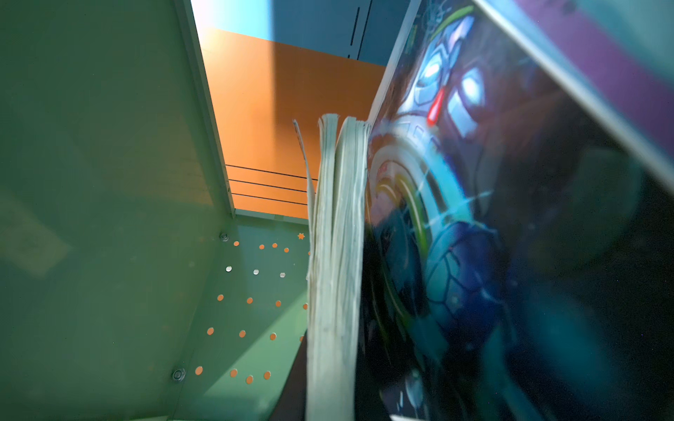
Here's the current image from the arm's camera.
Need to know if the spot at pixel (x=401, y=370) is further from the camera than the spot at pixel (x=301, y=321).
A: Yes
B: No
B

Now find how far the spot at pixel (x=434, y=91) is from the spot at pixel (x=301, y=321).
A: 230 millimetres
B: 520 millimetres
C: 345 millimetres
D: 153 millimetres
A

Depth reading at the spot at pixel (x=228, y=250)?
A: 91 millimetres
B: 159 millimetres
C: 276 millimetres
C

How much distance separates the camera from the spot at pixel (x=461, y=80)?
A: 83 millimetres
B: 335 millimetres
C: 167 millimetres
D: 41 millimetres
A

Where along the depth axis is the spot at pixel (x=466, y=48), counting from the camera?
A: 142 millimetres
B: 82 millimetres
B

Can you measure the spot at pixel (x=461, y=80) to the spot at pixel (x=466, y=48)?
10 millimetres

